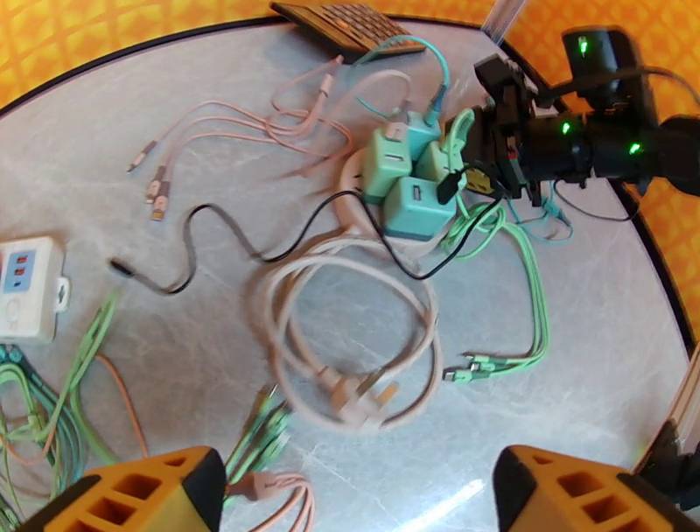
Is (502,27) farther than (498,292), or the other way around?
(502,27)

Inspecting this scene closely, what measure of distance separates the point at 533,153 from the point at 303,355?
0.231 meters

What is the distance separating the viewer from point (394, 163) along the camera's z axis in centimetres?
26.7

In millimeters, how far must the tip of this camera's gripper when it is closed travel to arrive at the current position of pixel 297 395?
159

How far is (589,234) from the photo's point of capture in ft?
1.273

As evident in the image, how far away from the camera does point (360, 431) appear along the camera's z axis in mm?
242

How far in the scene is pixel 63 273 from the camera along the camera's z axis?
0.730 feet

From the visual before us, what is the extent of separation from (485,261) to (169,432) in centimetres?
29.6

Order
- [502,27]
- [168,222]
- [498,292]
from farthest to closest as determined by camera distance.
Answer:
1. [502,27]
2. [498,292]
3. [168,222]

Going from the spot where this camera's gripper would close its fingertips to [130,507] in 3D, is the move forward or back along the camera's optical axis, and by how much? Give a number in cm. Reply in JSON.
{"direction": "back", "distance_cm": 3.5}

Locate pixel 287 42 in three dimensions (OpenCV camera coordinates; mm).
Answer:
(-84, -301, 386)

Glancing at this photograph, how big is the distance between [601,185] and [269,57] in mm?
496

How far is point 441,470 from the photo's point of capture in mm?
243

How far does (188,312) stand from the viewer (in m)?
0.243

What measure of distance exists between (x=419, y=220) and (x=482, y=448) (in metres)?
0.186

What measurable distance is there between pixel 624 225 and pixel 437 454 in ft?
1.447

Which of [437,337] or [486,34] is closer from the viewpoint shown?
[437,337]

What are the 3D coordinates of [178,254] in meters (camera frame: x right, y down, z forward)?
(-0.133, -0.020, 0.256)

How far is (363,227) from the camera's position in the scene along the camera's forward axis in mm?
294

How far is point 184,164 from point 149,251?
0.284ft

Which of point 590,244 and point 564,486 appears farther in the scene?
point 590,244

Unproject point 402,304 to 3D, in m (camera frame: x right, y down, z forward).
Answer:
(0.038, 0.018, 0.286)

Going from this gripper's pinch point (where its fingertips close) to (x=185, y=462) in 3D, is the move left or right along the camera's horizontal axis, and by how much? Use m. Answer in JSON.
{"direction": "left", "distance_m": 0.045}

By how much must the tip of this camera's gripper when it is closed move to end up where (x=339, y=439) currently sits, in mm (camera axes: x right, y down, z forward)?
(-12, 60, 146)

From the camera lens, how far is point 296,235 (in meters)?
0.286

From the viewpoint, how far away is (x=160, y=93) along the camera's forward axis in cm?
31.1

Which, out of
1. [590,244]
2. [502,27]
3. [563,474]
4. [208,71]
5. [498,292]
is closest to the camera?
[563,474]
